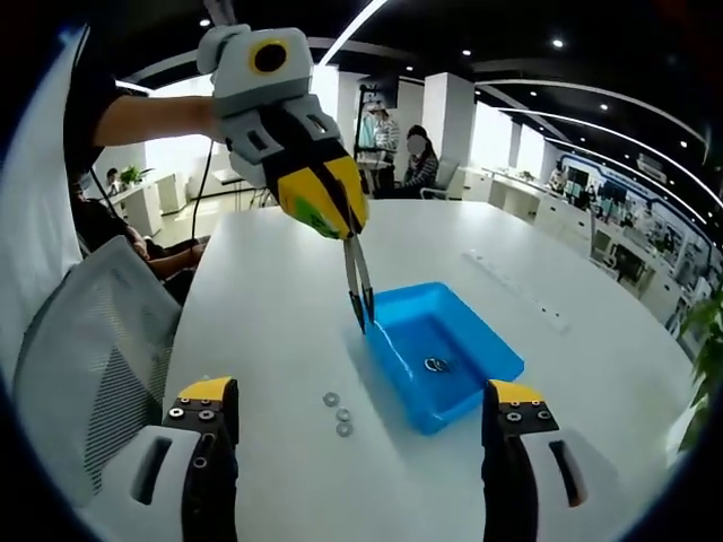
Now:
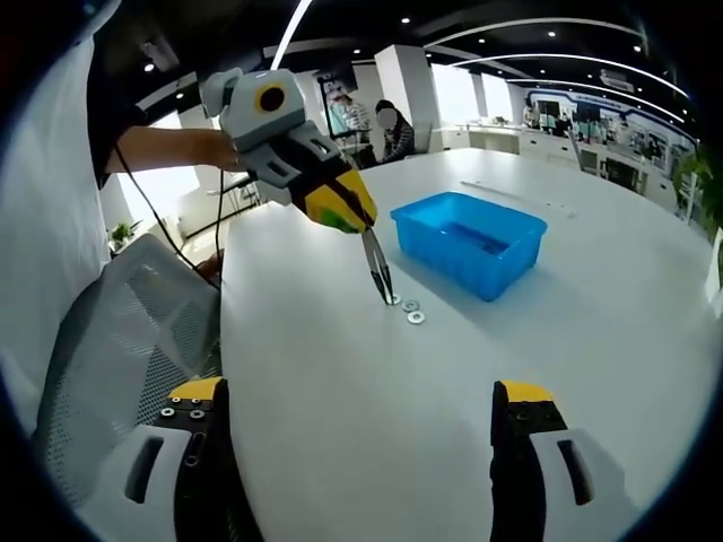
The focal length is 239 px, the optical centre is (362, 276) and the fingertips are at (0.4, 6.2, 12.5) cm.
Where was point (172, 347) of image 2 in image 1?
[127, 363]
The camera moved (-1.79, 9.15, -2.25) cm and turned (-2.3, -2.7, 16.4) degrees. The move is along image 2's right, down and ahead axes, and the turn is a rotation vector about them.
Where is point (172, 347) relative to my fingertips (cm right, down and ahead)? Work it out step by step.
In image 1: (127, 363)
Lens distortion: too large to triangulate
Depth by eye ≈ 19.3 cm
Right of the camera ≈ -21.1 cm
Down from the camera ≈ 7.9 cm
Offset = (right, down, depth) − fingertips = (-21.1, 7.9, 19.3) − (0.4, 6.2, 12.5) = (-21.5, 1.7, 6.8) cm
If I closed now, would that point be between the fingertips? no
